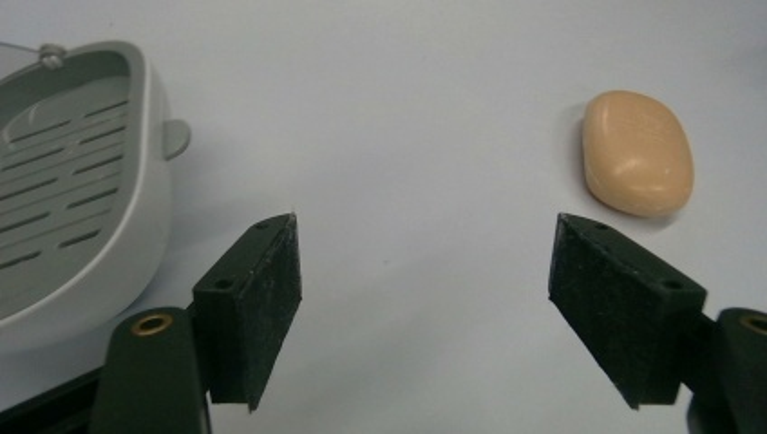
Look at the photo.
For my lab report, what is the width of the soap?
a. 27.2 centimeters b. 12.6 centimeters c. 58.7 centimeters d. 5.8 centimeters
d.
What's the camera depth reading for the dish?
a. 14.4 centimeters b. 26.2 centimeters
a.
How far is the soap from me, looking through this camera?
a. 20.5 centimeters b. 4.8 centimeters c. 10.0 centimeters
a.
